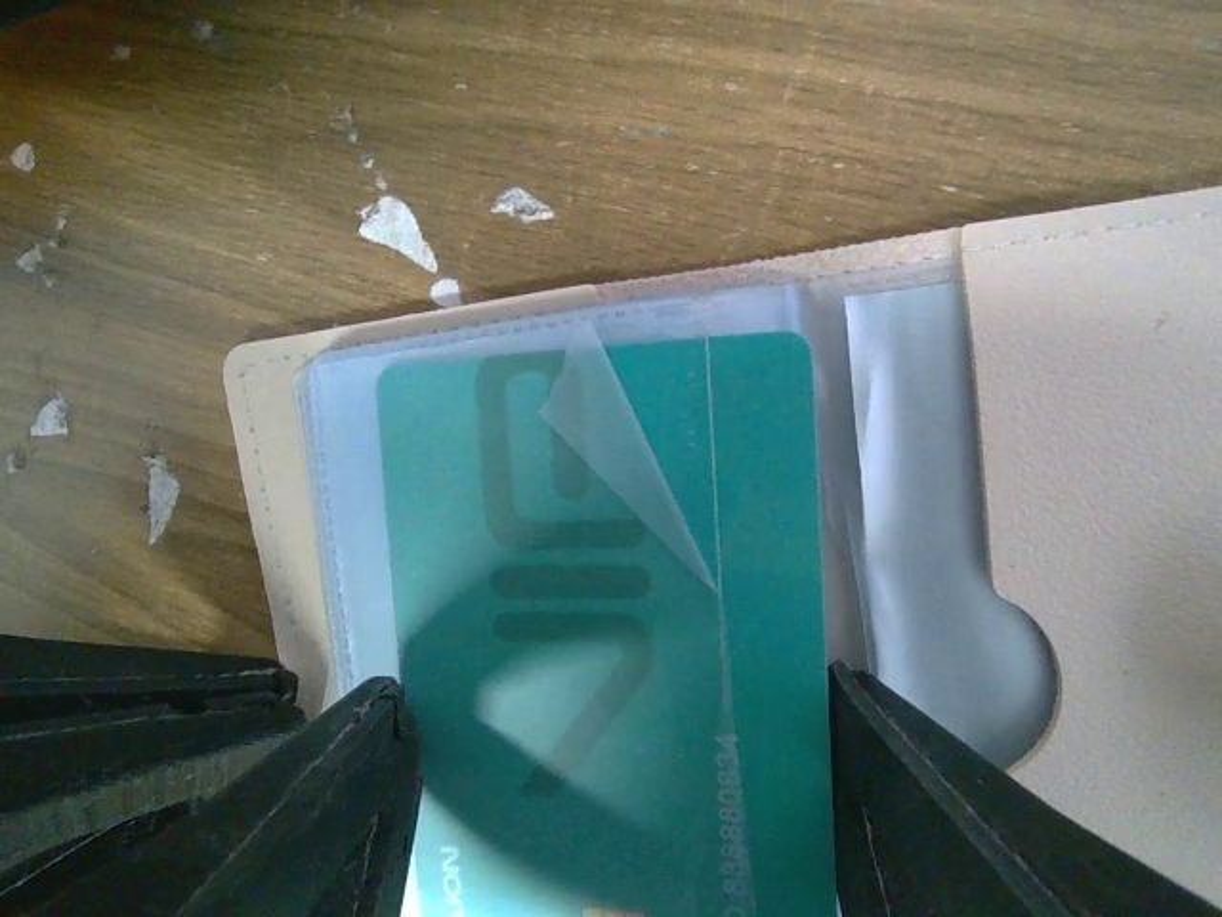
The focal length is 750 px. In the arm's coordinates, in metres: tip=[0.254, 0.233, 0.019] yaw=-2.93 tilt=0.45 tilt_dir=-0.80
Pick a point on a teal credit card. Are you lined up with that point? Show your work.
Teal credit card: at (604, 511)
Where the gripper would land: (617, 718)
Offset right in the picture ≈ 0.000 m
Offset up in the picture ≈ 0.028 m
Picture right, in the arm's axes = (cos(yaw), sin(yaw)) = (cos(-2.93), sin(-2.93)) = (-0.978, -0.210)
Picture up, in the arm's axes = (-sin(yaw), cos(yaw)) = (0.210, -0.978)
Move = offset right · picture right + offset up · picture up = 0.000 · (-0.978, -0.210) + 0.028 · (0.210, -0.978) = (0.006, -0.027) m
Goal = tip + move = (0.254, 0.233) + (0.006, -0.027) = (0.260, 0.206) m
Length of the move = √(0.006² + (-0.027)²) = 0.028 m
Lined up (within 0.02 m)? 0.028 ≥ 0.02, so no
